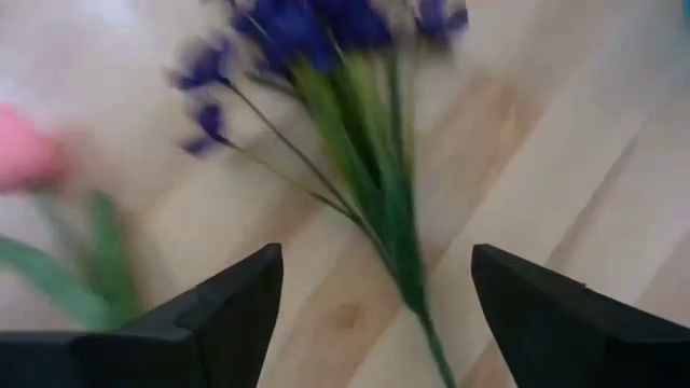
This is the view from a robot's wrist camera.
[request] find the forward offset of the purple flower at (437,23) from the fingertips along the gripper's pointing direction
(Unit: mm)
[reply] 101 millimetres
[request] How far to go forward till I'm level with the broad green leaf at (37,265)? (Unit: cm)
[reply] 5.8 centimetres
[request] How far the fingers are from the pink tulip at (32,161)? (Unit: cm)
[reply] 18.7 centimetres
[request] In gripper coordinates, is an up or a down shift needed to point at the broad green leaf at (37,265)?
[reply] down
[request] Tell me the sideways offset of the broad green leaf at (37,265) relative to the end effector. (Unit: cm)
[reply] left 17.1 centimetres
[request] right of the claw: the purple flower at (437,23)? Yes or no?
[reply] yes
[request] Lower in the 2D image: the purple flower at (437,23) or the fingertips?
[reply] the fingertips
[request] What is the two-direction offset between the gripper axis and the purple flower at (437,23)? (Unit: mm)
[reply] right 35 millimetres, then up 78 millimetres
